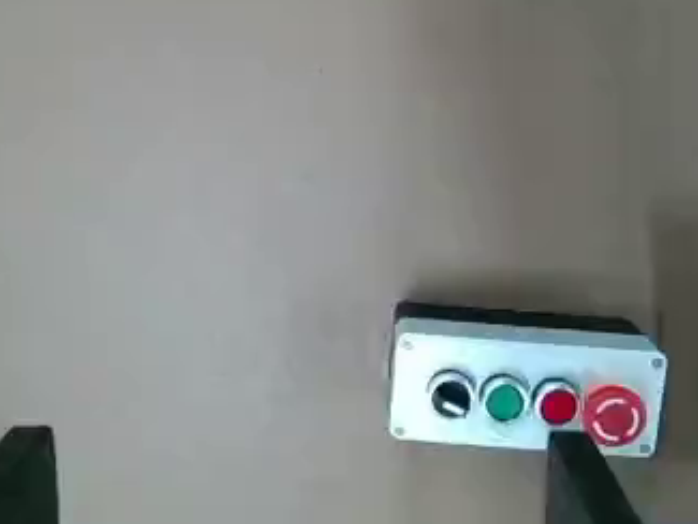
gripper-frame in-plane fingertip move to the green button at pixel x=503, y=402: right 97 mm / down 137 mm
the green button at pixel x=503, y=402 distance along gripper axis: 347 mm
